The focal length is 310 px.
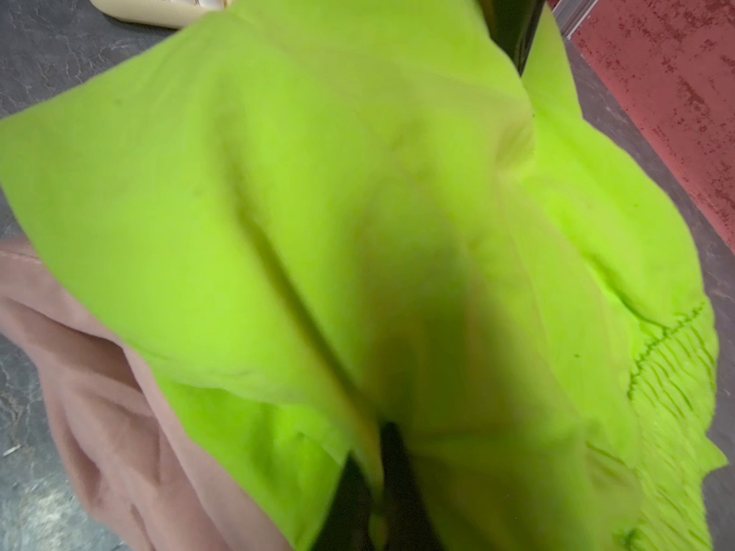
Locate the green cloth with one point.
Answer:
(317, 215)

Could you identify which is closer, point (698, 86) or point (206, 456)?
point (206, 456)

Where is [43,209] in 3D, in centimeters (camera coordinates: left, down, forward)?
(9.9, -1.9, 9.6)

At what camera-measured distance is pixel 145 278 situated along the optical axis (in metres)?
0.091

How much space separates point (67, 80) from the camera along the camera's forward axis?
0.186 m

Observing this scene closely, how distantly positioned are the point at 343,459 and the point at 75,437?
0.108 meters

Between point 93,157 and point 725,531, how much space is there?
1.274 ft

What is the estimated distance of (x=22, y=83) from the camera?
0.177 metres

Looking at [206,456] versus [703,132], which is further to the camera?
[703,132]

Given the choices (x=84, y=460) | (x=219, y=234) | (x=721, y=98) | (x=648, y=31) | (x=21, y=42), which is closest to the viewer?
(x=219, y=234)

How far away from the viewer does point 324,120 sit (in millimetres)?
99

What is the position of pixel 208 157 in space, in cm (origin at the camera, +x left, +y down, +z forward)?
(4.7, -3.3, 9.3)

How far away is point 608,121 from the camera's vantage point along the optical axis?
1.291ft

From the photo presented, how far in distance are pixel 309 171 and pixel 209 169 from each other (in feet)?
0.095

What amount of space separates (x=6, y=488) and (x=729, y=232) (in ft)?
2.163

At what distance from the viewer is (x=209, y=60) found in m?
0.100

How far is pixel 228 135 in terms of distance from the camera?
95mm

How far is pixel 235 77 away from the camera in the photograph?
9.9cm
